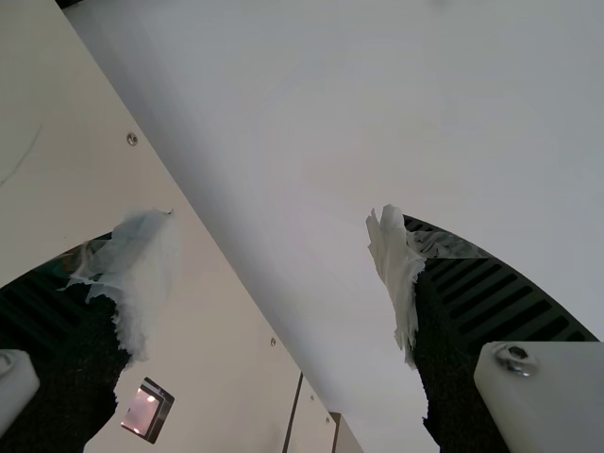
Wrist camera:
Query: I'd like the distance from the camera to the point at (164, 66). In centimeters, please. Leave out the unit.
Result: 42.0
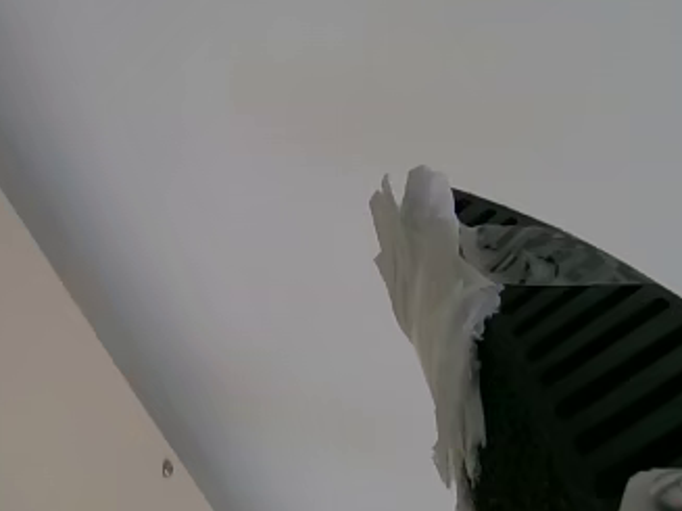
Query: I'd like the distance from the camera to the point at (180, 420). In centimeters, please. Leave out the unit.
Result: 73.0
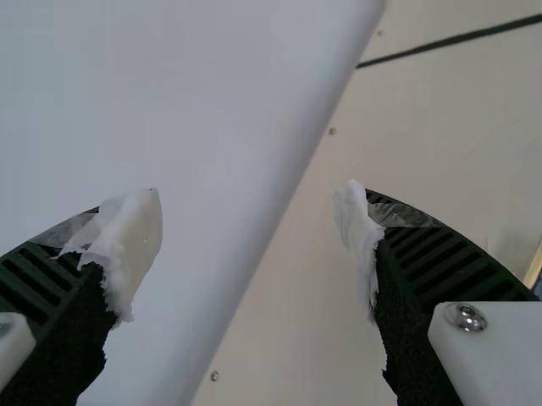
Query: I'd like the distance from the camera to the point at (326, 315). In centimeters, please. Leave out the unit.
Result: 39.7
